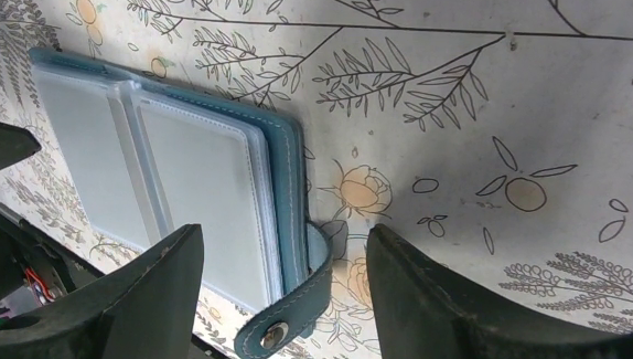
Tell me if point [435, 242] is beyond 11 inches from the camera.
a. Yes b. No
b
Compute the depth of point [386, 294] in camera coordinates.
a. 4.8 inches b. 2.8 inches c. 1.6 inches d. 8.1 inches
a
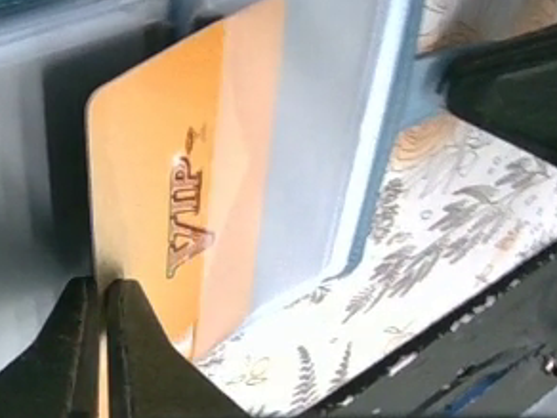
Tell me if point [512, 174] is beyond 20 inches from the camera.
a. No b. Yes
a
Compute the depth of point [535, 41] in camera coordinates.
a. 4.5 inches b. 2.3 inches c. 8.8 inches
c
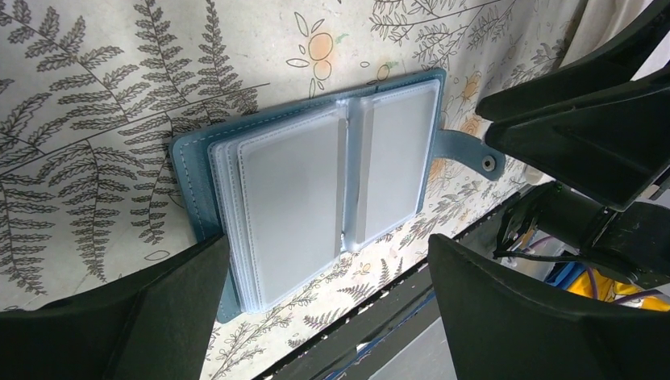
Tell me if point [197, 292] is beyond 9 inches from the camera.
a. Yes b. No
b
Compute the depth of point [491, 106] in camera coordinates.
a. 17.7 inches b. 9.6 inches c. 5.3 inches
b
